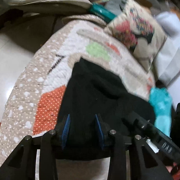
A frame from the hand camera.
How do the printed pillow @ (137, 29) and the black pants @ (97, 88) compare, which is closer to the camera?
The black pants.
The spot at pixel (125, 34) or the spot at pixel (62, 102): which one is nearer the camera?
The spot at pixel (62, 102).
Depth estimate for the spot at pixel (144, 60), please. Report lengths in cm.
41 centimeters.
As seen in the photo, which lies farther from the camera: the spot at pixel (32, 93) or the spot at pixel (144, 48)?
The spot at pixel (144, 48).
